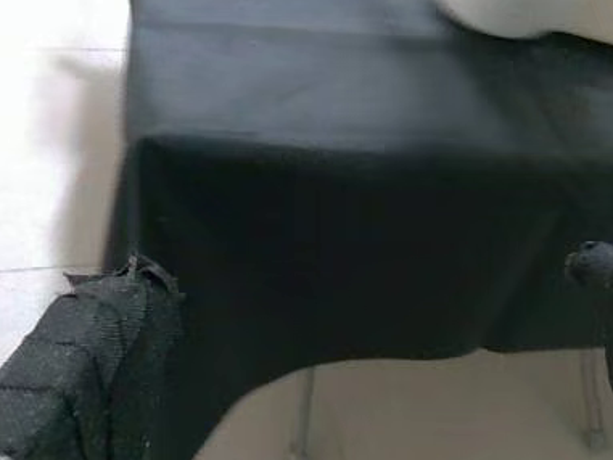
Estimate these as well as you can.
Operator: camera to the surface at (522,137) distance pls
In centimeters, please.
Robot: 22.7 cm
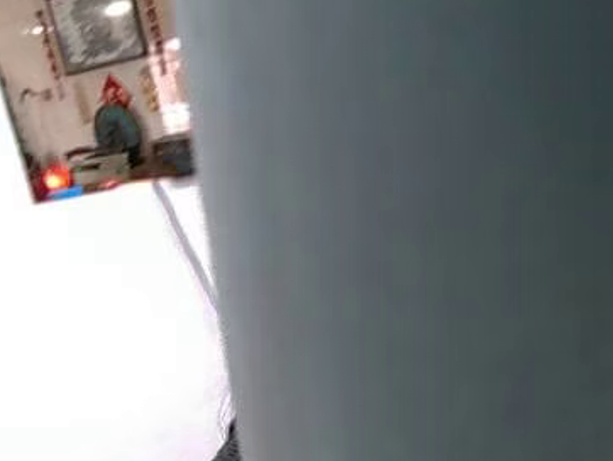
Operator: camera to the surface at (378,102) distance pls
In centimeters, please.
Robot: 4.8 cm
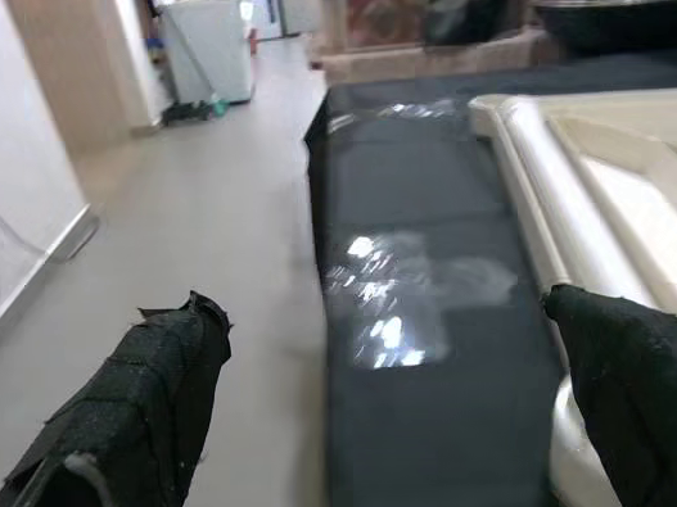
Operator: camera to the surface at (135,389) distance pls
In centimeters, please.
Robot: 7.1 cm
